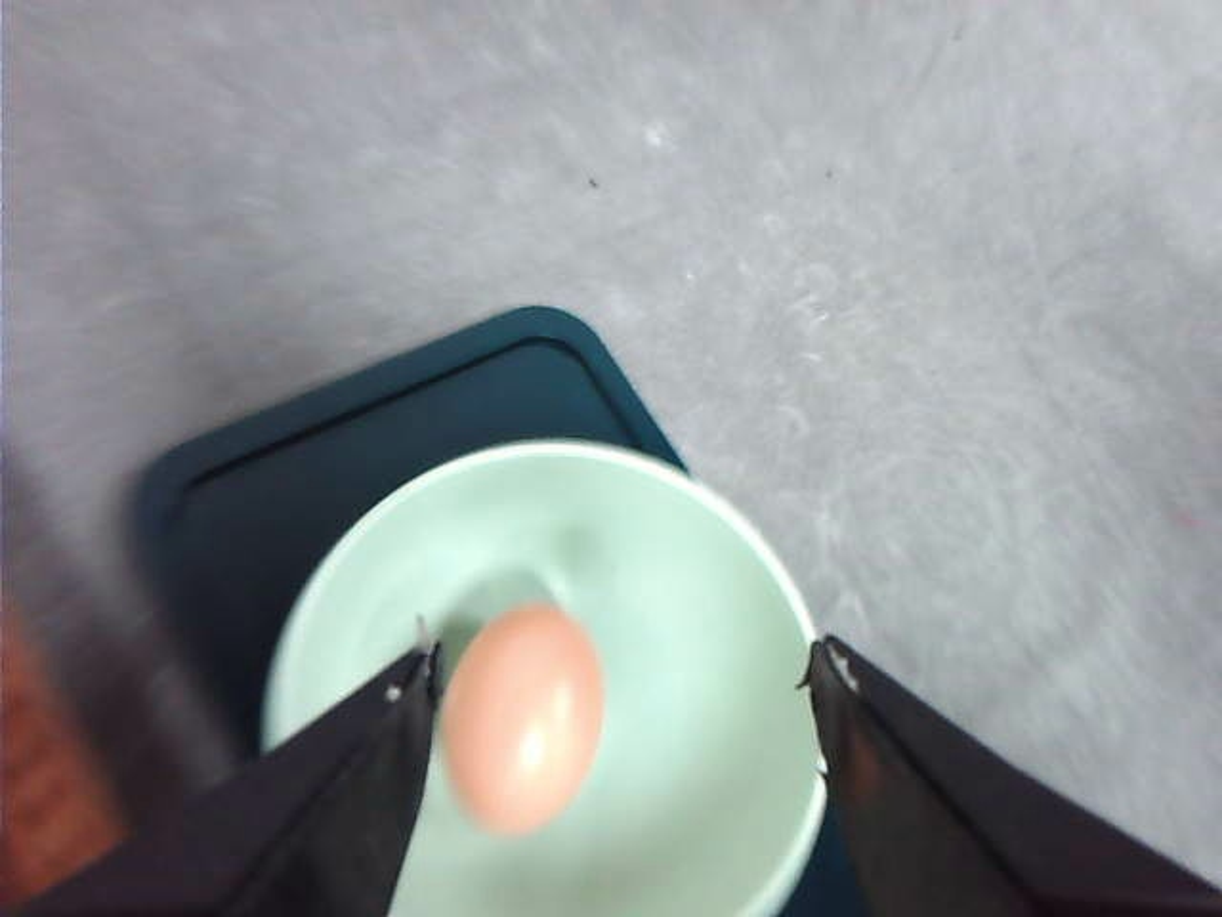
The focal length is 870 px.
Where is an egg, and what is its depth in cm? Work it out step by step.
Pixel: (524, 692)
Opposite edges: (522, 606), (522, 831)
Apparent span = 831 - 606 = 225 px
Real span ≈ 6.3 cm
Depth = focal length · real span / apparent span = 870 · 6.3 / 225 = 24.4 cm
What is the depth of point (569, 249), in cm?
34.2
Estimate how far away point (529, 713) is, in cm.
24.5
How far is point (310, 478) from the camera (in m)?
0.281
